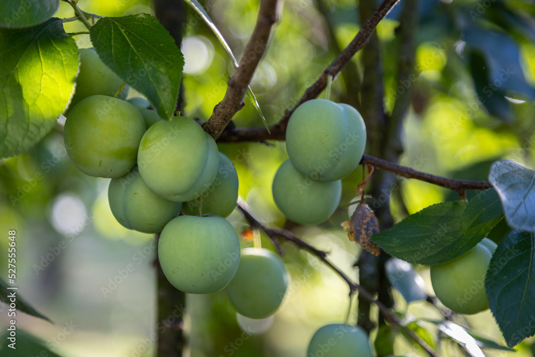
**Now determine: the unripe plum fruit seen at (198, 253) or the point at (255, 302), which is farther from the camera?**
The point at (255, 302).

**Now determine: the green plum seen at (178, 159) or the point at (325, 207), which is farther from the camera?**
The point at (325, 207).

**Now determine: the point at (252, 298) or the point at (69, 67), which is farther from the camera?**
The point at (252, 298).

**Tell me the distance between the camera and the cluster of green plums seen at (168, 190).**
25.6 centimeters.

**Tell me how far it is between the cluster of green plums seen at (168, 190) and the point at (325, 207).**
11.0 centimeters.

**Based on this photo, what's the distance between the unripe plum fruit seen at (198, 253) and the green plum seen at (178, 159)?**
4.6 centimeters.

